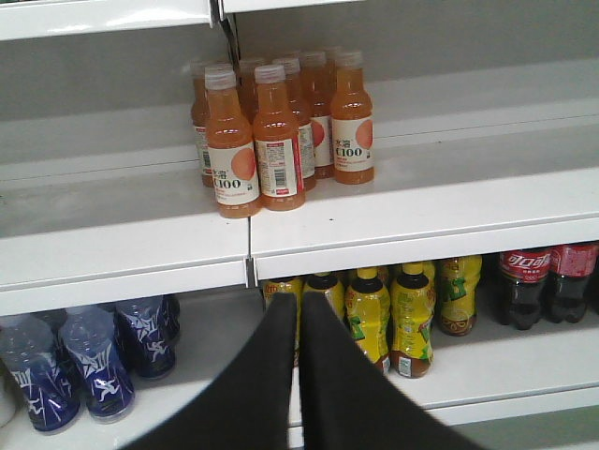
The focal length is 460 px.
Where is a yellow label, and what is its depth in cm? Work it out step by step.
Pixel: (367, 308)
Endpoints: (350, 324), (387, 324)
Size in pixels = 387 - 350 = 37 px
Real size: about 5.5 cm
Distance = focal length * real size / size in pixels = 460 * 5.5 / 37 = 68.4 cm
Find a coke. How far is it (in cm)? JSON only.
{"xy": [525, 267], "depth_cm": 76.5}
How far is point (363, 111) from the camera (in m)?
0.688
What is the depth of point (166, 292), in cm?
55.9
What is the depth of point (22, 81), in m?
0.772
